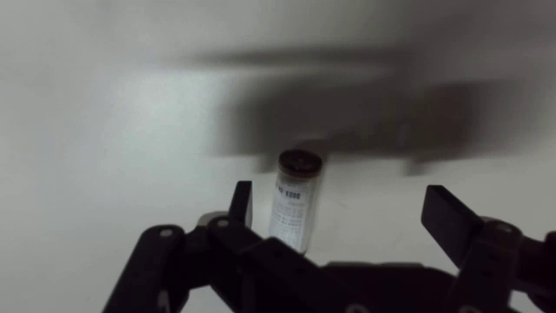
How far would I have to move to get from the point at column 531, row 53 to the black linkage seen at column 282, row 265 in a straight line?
17.1 cm
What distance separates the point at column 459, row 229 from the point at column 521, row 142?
9.4 cm
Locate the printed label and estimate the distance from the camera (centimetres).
column 288, row 217, 17.9 cm
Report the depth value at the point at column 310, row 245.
21.4 cm
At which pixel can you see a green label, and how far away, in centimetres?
no green label visible
